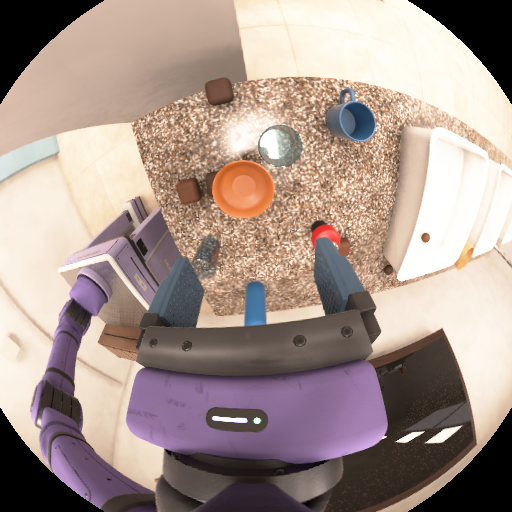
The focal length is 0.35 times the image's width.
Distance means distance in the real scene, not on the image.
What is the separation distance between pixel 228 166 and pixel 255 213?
0.344 feet

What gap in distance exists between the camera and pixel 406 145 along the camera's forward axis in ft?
0.97

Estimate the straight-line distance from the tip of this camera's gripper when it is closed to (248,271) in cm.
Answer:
48.6

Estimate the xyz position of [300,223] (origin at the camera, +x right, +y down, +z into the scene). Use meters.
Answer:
(0.128, -0.093, 0.498)

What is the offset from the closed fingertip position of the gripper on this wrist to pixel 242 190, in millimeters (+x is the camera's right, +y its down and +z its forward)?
(-25, -139, 209)

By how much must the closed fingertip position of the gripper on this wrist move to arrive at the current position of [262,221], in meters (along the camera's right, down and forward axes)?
(0.020, -0.105, 0.364)

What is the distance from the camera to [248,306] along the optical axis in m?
0.56

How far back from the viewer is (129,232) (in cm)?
116.9

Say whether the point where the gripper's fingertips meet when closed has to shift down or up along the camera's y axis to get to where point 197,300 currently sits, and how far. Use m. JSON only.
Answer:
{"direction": "down", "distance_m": 0.025}

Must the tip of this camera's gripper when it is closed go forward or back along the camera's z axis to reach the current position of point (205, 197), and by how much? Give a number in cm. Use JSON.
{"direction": "forward", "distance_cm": 31.6}

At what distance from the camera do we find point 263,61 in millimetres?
671

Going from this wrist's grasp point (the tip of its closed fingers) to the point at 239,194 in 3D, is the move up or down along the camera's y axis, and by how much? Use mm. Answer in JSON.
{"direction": "up", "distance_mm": 132}

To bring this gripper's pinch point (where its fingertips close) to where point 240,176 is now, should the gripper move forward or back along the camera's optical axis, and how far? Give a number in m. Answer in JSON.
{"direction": "forward", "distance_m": 0.191}

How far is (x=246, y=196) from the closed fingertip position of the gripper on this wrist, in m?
0.25

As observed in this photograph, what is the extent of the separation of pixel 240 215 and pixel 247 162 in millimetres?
106

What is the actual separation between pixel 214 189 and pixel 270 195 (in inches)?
4.11

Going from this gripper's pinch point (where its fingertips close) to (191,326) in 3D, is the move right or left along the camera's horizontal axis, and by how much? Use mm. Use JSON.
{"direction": "left", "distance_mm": 43}

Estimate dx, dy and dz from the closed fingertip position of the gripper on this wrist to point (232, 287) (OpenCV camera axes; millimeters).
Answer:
(-87, 110, 535)

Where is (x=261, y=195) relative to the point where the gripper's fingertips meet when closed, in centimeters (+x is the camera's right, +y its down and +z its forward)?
(1.3, -12.8, 21.0)

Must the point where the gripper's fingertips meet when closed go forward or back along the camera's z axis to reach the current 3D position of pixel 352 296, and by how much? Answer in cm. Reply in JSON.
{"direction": "back", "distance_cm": 5.9}
